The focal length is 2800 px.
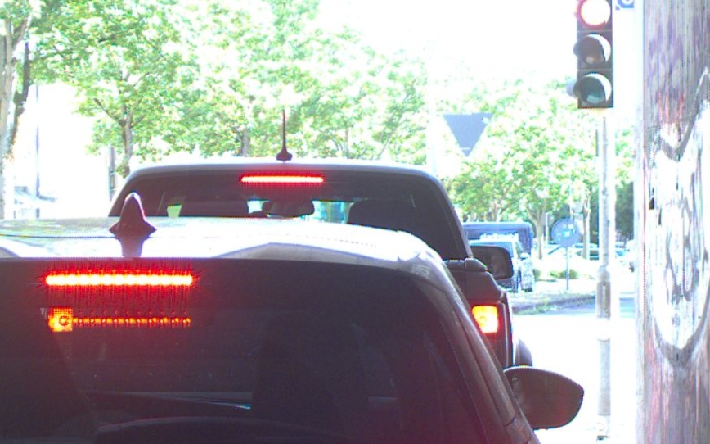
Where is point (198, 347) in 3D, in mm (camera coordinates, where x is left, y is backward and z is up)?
(265, -4752, -211)

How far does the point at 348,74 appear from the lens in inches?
3102

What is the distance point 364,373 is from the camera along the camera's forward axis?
15.5ft

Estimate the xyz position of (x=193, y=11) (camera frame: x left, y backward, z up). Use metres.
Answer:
(3.35, -58.14, 4.33)

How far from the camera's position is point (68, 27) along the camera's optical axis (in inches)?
2328

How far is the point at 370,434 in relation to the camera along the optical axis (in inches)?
175

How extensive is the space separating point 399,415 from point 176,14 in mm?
55017

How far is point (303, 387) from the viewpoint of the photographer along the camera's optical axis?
486 centimetres

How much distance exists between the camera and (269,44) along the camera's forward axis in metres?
76.5

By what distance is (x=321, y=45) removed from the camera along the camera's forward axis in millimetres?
77728

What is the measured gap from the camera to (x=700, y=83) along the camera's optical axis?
14.3 meters

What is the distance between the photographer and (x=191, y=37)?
60685mm

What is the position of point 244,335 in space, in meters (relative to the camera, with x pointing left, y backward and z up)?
(0.19, -4.73, -0.19)
